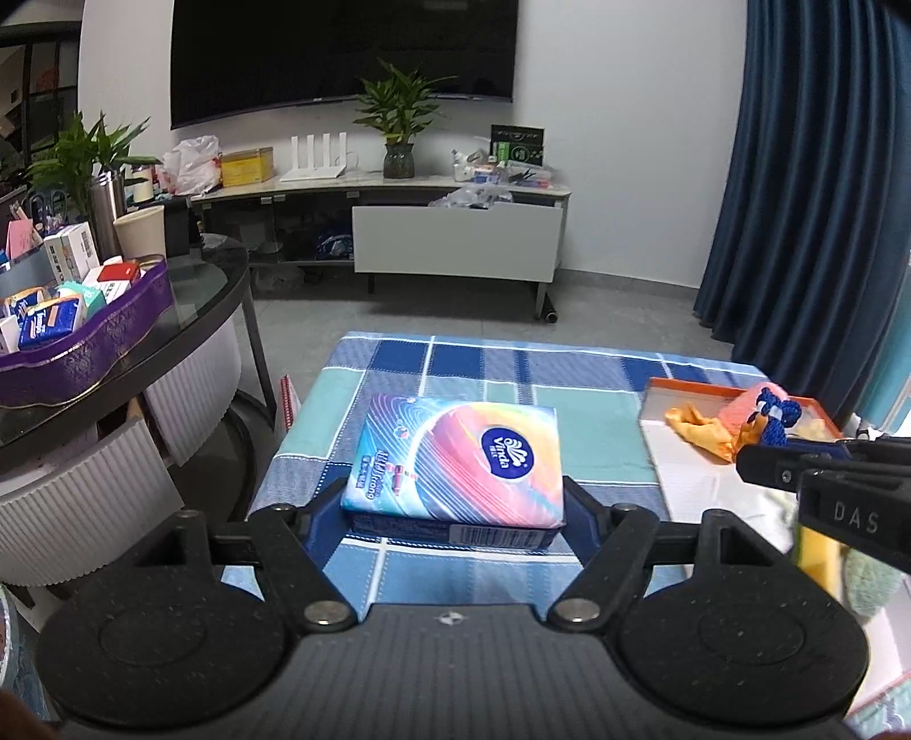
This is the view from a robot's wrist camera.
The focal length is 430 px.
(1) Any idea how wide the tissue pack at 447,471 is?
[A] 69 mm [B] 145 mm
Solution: [A]
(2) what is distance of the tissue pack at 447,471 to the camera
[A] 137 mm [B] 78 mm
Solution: [A]
